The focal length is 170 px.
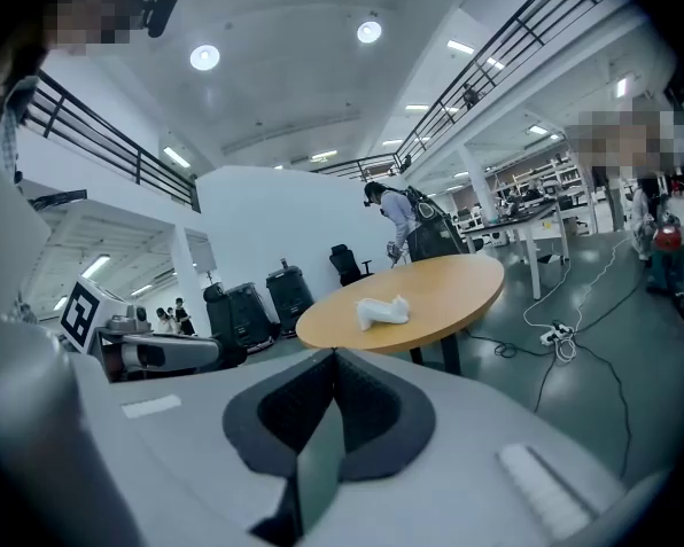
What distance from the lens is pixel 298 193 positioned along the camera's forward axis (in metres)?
2.80

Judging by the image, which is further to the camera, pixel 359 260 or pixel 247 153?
pixel 247 153

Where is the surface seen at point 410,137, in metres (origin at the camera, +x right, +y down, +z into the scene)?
(1.854, -3.647, 3.694)

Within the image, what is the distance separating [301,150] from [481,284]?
6.21 m

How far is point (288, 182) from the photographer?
276.9 centimetres

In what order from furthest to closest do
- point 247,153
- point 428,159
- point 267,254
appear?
point 247,153, point 428,159, point 267,254

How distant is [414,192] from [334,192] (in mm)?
1932

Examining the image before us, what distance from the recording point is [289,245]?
2.78 m

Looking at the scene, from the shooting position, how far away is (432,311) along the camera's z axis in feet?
1.41

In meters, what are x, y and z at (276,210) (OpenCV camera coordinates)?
(-1.133, -1.079, 2.736)

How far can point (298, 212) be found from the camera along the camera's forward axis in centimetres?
280.5

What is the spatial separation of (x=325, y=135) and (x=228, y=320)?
5.68m

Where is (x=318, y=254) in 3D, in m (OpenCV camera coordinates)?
(-0.396, -0.328, 2.861)

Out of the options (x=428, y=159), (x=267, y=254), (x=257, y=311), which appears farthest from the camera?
(x=428, y=159)

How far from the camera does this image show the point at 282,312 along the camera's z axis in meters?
2.29

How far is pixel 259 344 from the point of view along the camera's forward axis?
2230mm

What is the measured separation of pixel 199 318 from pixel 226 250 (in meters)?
1.22

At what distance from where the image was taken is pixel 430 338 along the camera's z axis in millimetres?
342

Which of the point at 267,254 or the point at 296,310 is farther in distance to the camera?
the point at 267,254

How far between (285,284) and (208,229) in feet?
6.12

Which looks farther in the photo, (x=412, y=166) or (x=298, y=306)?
(x=412, y=166)

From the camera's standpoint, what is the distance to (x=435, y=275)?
689 millimetres

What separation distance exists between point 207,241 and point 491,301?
360.8cm
